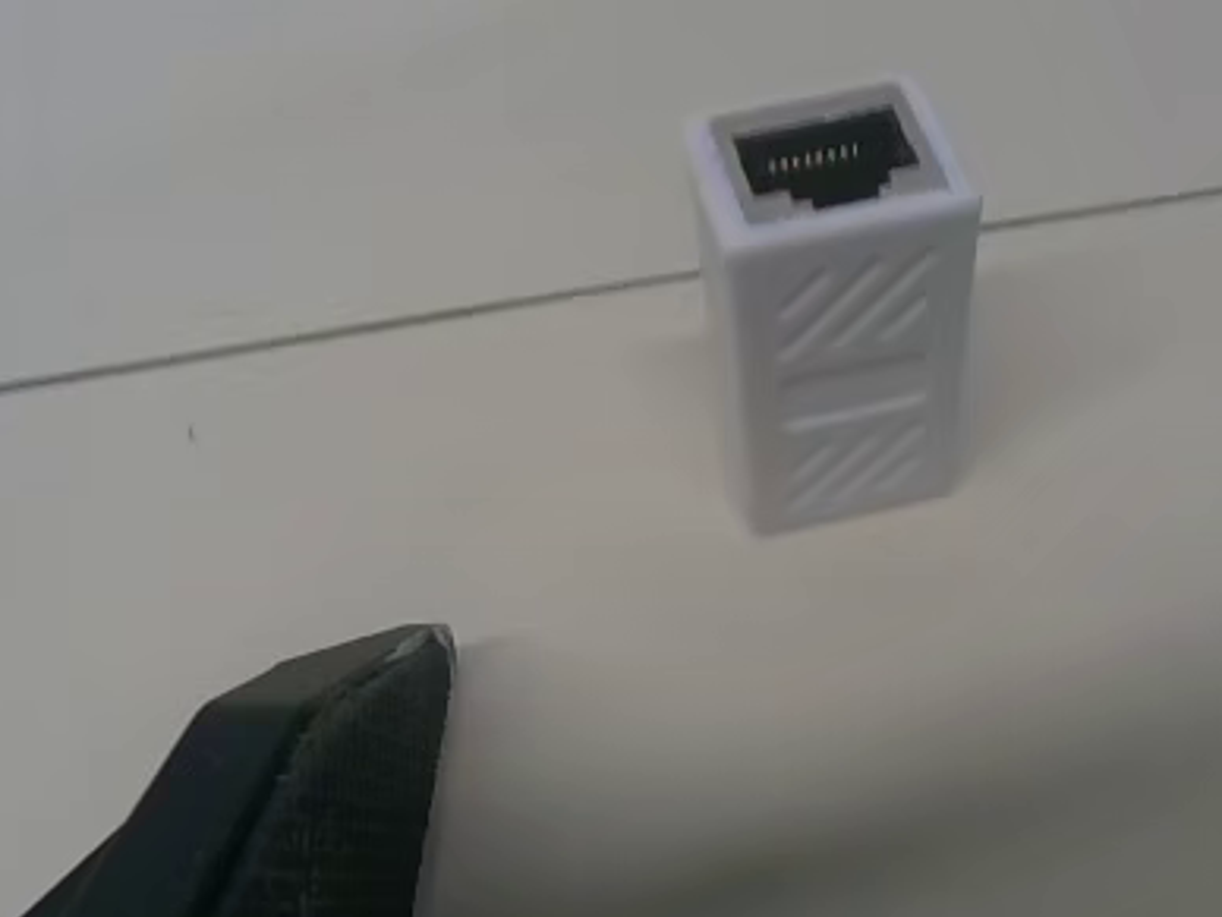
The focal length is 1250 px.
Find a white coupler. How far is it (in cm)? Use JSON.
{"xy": [836, 307], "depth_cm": 10.0}
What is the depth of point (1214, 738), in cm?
10.4
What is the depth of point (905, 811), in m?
0.101
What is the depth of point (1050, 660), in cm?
10.9
